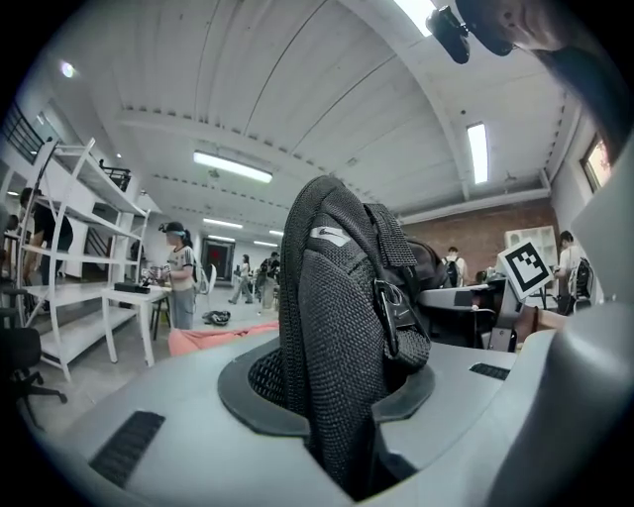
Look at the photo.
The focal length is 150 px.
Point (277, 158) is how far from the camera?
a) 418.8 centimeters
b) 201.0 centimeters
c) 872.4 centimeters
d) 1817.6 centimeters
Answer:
b)
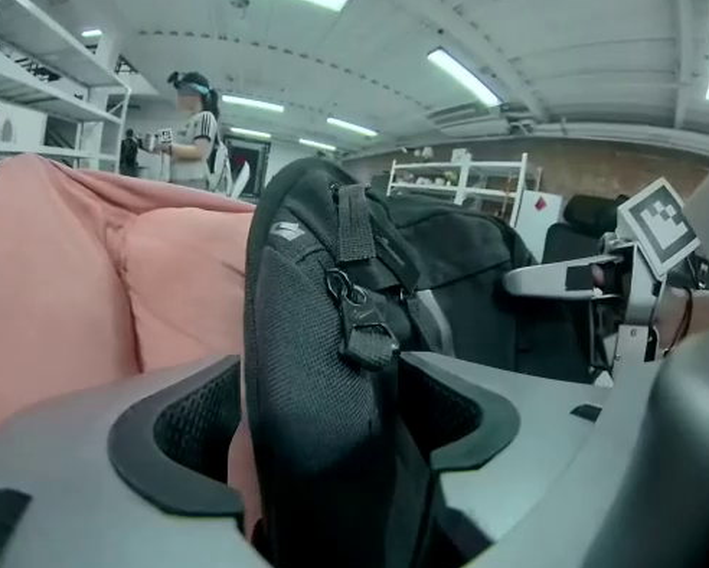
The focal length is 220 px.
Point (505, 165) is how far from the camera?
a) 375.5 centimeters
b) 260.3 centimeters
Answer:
b)
